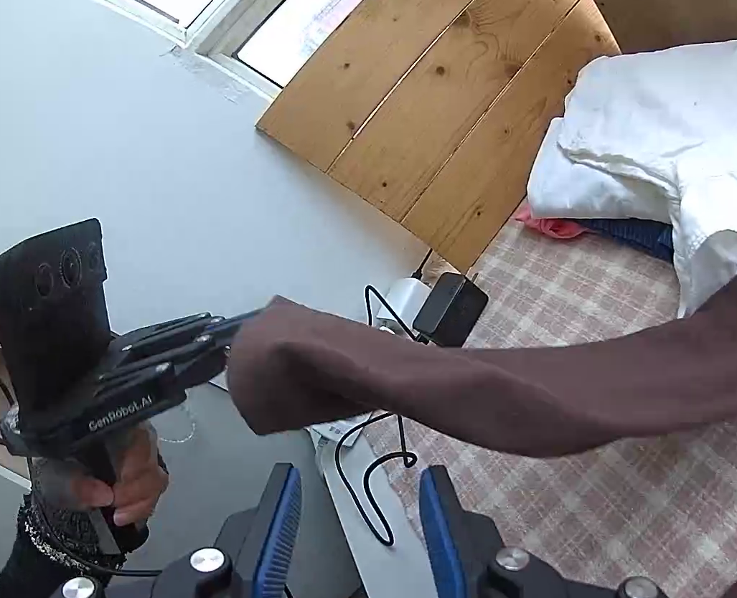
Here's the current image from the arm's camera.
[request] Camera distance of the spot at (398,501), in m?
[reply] approx. 0.315 metres
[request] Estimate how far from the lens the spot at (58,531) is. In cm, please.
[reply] approx. 18.9 centimetres
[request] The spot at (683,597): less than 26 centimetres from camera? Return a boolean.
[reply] true
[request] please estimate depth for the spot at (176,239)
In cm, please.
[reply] approx. 41.7 centimetres
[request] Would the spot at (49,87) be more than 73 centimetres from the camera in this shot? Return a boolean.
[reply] false
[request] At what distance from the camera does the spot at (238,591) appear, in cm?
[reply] approx. 6.4 centimetres
